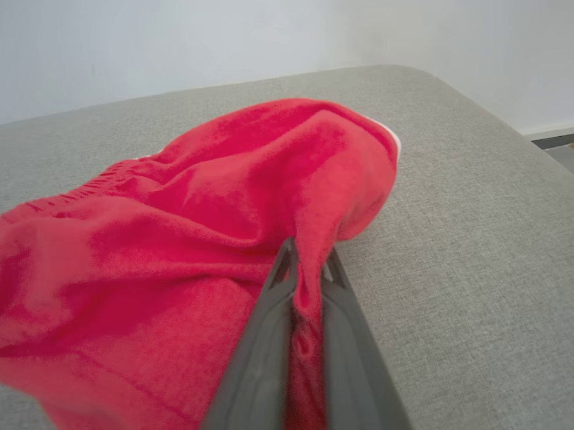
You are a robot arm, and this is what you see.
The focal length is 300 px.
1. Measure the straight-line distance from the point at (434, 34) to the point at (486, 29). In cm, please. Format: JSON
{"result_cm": 11.2}
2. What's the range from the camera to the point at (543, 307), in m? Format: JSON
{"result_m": 0.144}
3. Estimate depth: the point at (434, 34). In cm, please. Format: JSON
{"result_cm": 54.9}
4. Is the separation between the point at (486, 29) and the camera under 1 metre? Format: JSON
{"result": true}
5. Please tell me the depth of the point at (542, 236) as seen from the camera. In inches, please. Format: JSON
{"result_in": 7.0}
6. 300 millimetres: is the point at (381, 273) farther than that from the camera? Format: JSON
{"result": false}
